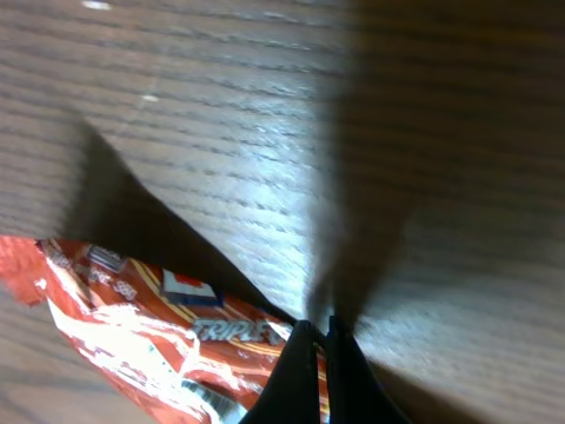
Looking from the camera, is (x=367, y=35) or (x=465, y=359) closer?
(x=367, y=35)

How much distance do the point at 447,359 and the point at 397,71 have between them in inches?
2.78

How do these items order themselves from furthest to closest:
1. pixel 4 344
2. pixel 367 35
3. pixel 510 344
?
pixel 4 344 → pixel 510 344 → pixel 367 35

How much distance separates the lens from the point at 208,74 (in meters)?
0.07

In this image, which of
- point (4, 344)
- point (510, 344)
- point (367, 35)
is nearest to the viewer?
point (367, 35)

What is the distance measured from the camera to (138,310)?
0.298 ft

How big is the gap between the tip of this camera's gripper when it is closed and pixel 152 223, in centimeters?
5.0

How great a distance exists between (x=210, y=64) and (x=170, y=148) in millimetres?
22

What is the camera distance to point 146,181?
0.09 meters

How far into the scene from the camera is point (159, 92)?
77 mm

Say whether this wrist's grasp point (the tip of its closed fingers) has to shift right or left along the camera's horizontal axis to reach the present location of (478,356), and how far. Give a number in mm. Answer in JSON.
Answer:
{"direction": "right", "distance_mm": 40}

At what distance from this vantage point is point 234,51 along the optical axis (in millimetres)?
68

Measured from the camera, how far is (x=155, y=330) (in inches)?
3.67

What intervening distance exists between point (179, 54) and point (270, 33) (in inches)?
0.72

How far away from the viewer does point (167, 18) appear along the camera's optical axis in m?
0.07

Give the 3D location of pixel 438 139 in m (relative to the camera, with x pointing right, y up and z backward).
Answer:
(0.027, 0.013, -0.065)

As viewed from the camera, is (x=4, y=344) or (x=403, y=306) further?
(x=4, y=344)

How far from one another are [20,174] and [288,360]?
8.3 centimetres

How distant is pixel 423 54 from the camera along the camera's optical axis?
59 mm

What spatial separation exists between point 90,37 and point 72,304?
6.0 centimetres

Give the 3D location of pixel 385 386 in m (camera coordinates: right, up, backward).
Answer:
(0.029, -0.049, -0.104)

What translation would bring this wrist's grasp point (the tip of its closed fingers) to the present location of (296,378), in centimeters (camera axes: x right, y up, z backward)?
(-0.5, 0.5, 2.8)

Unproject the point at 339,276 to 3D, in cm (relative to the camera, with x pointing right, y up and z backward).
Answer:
(1.3, -1.5, -8.8)

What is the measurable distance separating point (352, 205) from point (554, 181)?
3.6 centimetres

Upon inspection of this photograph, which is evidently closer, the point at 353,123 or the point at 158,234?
the point at 353,123

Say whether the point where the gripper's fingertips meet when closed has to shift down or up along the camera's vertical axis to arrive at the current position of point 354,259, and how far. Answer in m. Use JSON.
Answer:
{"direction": "up", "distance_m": 0.024}

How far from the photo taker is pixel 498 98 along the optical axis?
0.06 meters
